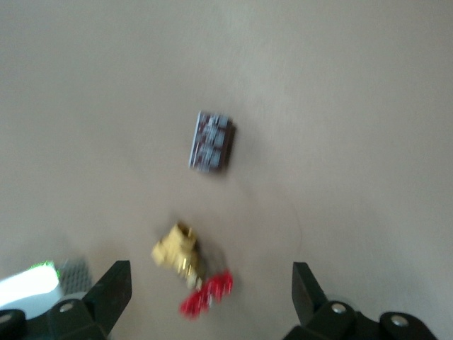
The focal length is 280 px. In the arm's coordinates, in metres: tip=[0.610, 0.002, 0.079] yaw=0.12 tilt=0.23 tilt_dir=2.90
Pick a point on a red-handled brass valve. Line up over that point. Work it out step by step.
Red-handled brass valve: pixel (191, 273)
Where the gripper would land: (237, 240)
Offset right in the image: about -0.035 m
Offset up in the image: about -0.022 m
Image right, in the arm's axes = (cos(yaw), sin(yaw)) = (cos(0.12), sin(0.12)) = (0.993, 0.120)
Image up, in the arm's axes = (-sin(yaw), cos(yaw)) = (-0.120, 0.993)
Move = offset right * image right + offset up * image up = -0.035 * (0.993, 0.120) + (-0.022) * (-0.120, 0.993) = (-0.032, -0.026) m
Target = tip + move = (0.610, 0.002) + (-0.032, -0.026) = (0.578, -0.024) m
Distance to move = sqrt((-0.032)^2 + (-0.026)^2) = 0.041 m
Lined up before the move (within 0.02 m)? 0.041 >= 0.02, so no
